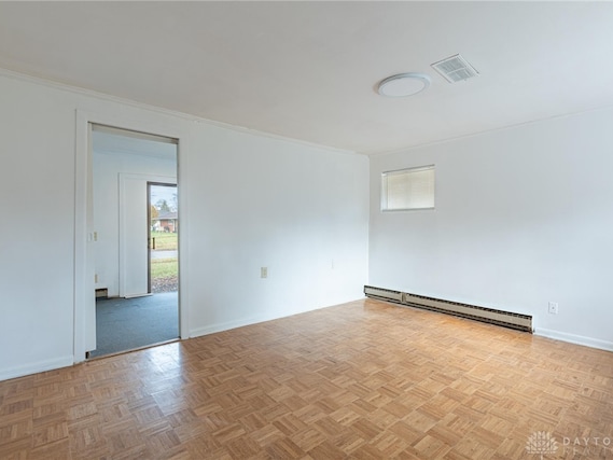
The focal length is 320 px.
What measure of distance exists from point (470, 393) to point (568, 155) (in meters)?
2.66

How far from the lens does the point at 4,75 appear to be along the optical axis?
237 centimetres

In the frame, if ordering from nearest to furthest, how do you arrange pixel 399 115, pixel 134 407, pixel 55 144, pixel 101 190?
pixel 134 407 < pixel 55 144 < pixel 399 115 < pixel 101 190

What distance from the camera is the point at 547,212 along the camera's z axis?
11.4 ft

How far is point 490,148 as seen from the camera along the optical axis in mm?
3880

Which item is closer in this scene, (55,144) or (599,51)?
(599,51)

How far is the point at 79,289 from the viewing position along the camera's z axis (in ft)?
8.87

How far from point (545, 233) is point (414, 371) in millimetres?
2197

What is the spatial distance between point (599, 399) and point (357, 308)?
2.66 m

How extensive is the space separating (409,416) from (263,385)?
3.40 ft

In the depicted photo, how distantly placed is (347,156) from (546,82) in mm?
2718

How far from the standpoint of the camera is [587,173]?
127 inches

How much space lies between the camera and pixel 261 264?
3.97 m

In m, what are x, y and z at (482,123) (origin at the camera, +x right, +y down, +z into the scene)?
(1.93, -1.17, 3.58)

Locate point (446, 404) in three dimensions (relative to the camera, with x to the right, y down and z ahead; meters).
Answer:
(0.93, 1.16, 2.16)

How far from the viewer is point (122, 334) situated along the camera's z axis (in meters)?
3.47

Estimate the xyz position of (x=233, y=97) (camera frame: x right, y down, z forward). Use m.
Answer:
(-0.65, -1.17, 2.84)

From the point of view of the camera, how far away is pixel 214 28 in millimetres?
1849

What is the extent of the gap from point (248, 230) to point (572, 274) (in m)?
3.48

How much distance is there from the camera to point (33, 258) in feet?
8.23

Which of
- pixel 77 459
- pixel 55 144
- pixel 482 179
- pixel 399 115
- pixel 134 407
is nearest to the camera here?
pixel 77 459

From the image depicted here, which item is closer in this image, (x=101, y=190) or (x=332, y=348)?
(x=332, y=348)

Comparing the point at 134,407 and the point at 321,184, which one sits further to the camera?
the point at 321,184
